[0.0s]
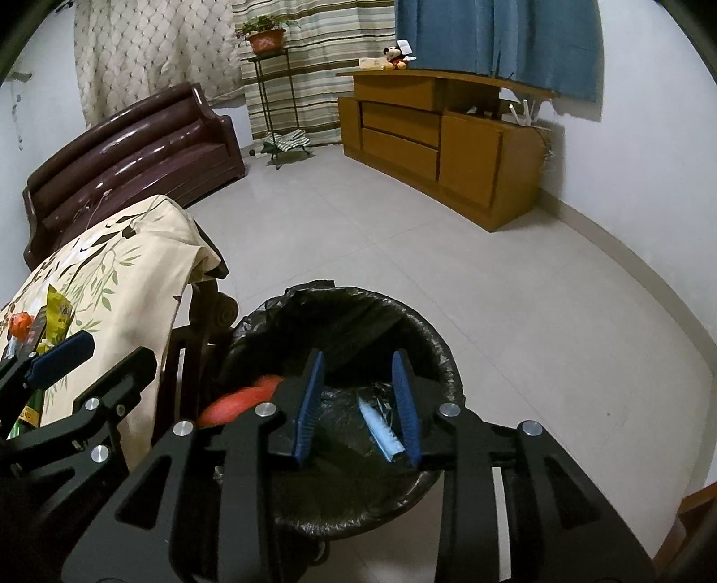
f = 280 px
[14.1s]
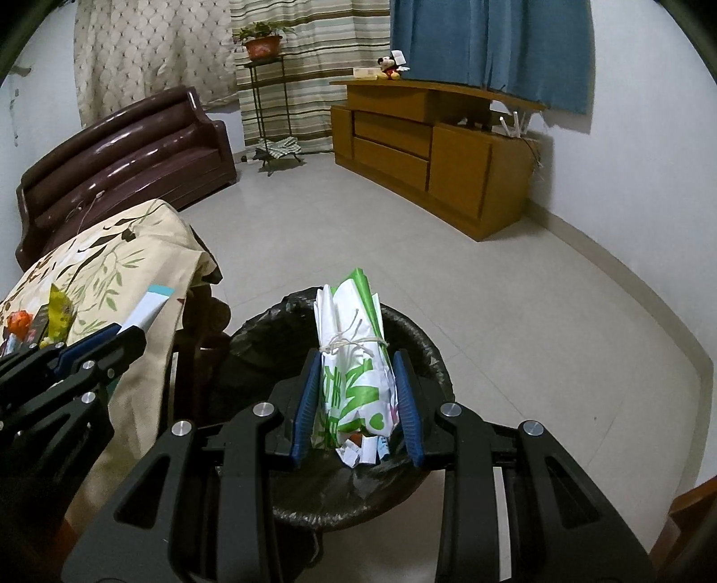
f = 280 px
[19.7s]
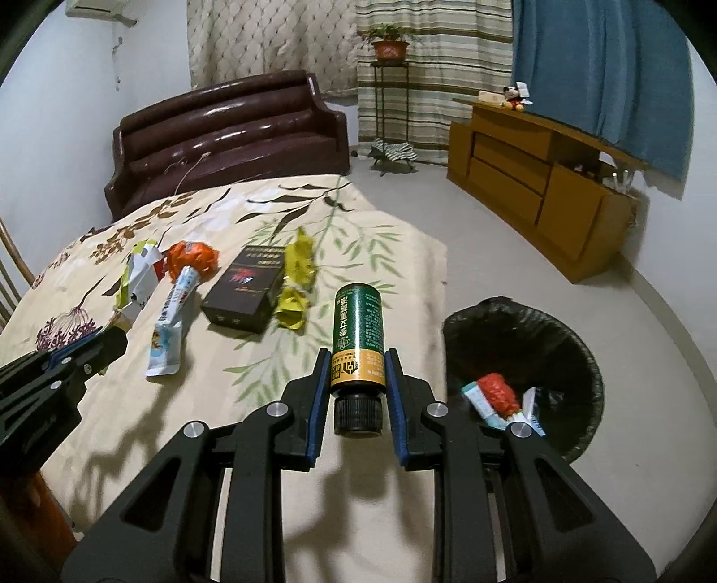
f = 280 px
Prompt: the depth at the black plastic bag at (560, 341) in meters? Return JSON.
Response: {"result_m": 0.304}

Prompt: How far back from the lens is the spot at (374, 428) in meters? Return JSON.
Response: {"result_m": 0.097}

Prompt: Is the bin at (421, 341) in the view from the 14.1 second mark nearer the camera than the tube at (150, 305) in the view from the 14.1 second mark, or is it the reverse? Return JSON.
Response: {"result": "tube"}

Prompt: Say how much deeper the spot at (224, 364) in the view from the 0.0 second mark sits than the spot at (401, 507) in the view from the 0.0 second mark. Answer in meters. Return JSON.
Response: {"result_m": 0.121}

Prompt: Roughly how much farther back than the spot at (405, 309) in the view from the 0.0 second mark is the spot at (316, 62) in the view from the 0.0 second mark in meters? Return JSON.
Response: {"result_m": 1.365}

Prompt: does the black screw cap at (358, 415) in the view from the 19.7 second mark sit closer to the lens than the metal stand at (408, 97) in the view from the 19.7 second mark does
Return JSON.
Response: {"result": true}

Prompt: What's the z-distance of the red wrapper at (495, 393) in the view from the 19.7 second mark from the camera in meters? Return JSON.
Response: {"result_m": 0.336}

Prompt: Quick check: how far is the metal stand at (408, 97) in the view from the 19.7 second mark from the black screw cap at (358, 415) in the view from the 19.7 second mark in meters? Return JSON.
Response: {"result_m": 2.411}

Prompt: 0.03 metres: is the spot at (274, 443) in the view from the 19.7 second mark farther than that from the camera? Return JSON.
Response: {"result": true}

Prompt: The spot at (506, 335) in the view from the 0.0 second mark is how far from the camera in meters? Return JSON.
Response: {"result_m": 0.781}

